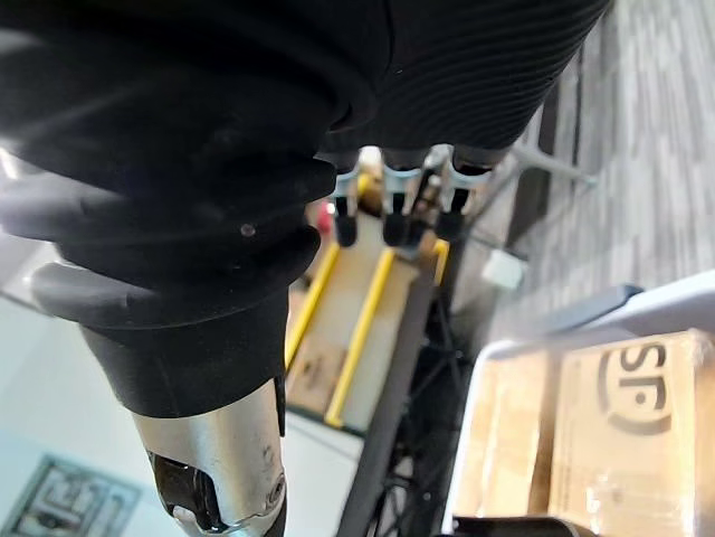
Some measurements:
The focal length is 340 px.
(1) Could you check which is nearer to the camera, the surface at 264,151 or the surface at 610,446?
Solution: the surface at 264,151
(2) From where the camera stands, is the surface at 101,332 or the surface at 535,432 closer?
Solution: the surface at 101,332
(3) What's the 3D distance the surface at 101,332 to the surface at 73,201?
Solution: 2.8 centimeters
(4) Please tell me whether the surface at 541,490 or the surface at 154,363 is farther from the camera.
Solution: the surface at 541,490
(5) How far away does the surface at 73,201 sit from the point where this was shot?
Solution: 4.9 centimeters
